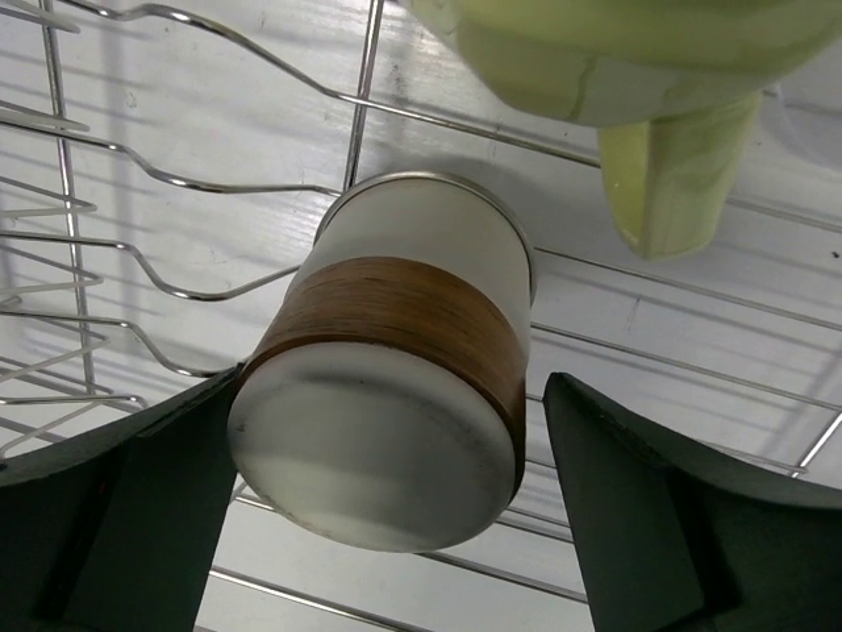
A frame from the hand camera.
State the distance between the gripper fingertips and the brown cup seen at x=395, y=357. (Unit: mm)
That's about 55 millimetres.

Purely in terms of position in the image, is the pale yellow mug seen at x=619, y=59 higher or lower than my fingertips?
The pale yellow mug seen at x=619, y=59 is higher in the image.

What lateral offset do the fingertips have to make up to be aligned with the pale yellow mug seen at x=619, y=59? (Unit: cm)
2.6 centimetres right, approximately.

